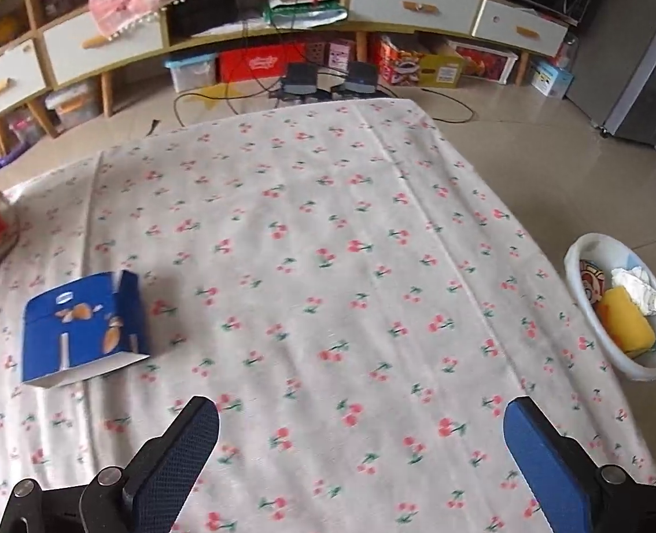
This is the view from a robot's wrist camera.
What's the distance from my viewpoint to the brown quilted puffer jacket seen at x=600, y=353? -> I don't see a brown quilted puffer jacket.
What depth does the camera see the blue cardboard box seen at x=83, y=329 at? -> 197 millimetres
Tell me: the surface at x=362, y=464 or the surface at x=127, y=219, which is nearer the camera? -> The surface at x=362, y=464
